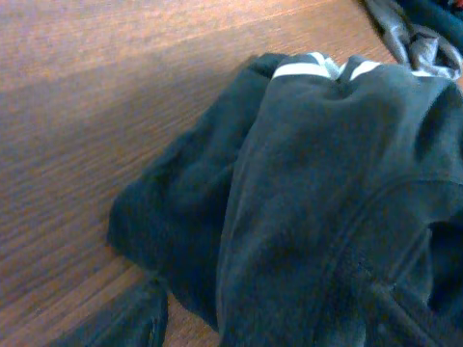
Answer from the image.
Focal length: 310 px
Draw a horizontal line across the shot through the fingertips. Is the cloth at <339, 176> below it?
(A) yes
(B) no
(B) no
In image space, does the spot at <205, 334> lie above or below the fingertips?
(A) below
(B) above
(A) below
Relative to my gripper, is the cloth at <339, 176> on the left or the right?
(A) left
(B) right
(B) right
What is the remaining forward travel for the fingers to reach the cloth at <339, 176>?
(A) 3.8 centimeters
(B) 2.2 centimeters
(A) 3.8 centimeters
